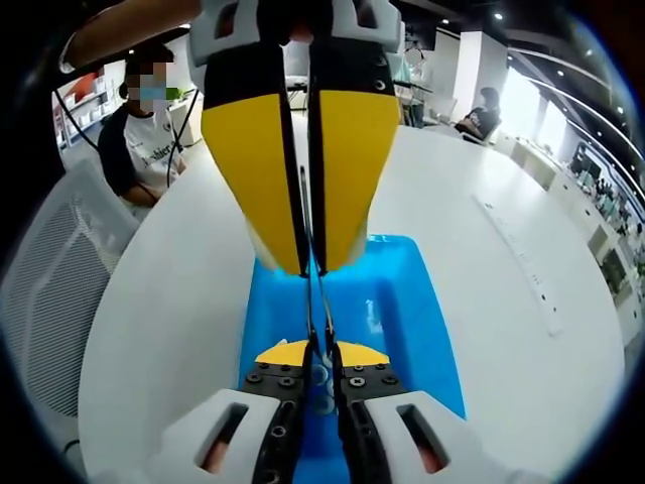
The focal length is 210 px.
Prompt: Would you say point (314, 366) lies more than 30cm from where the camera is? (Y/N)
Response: N

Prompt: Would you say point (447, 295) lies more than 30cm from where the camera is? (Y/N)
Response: N

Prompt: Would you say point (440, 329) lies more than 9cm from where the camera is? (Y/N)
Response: Y

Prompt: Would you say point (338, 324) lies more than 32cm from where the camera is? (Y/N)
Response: N

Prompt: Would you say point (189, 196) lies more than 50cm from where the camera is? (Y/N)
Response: N

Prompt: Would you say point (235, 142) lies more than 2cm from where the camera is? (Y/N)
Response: Y

